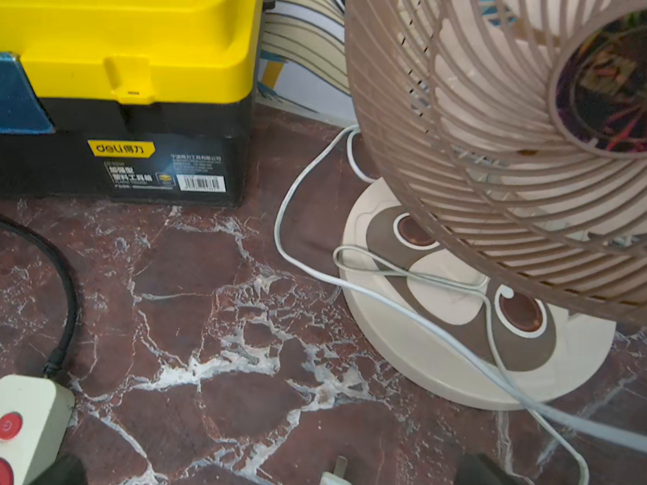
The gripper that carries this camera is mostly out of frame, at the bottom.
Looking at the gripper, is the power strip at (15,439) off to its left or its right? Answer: It's left for the power strip at (15,439).
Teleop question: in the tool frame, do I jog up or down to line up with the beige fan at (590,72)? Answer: It's up.
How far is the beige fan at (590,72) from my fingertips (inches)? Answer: It measures 6.1 inches.
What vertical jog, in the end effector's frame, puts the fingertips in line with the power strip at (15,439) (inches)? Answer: Go 4.9 inches down.
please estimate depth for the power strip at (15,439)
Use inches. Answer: Its depth is about 9.8 inches.
